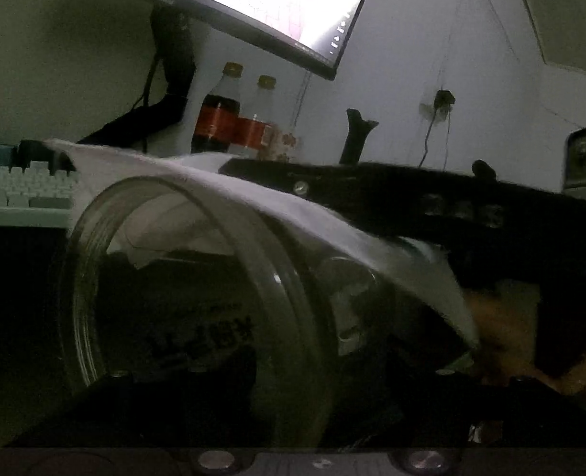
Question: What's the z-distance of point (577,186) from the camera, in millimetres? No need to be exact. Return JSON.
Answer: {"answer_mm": 138}

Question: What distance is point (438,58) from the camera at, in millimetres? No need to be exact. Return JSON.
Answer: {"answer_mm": 1078}

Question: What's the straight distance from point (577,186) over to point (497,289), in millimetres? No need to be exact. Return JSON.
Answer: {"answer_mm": 78}

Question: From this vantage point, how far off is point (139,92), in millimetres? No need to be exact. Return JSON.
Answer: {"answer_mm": 569}

